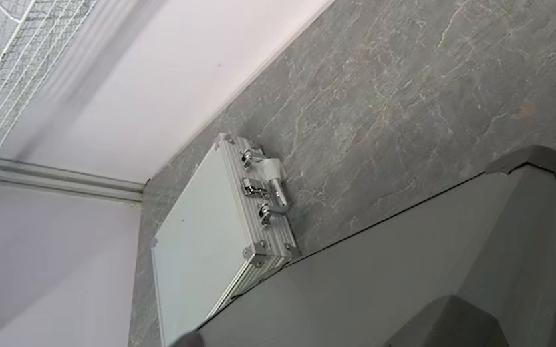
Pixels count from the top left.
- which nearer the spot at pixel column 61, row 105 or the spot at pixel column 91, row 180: The spot at pixel column 61, row 105
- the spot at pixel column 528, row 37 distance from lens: 35.4 cm
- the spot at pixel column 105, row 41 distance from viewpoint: 73.8 cm
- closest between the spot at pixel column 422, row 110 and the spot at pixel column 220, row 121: The spot at pixel column 422, row 110
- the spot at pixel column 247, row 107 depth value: 75.3 cm
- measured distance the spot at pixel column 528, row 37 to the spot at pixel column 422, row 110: 13.0 cm
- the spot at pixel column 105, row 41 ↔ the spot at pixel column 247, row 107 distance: 21.2 cm
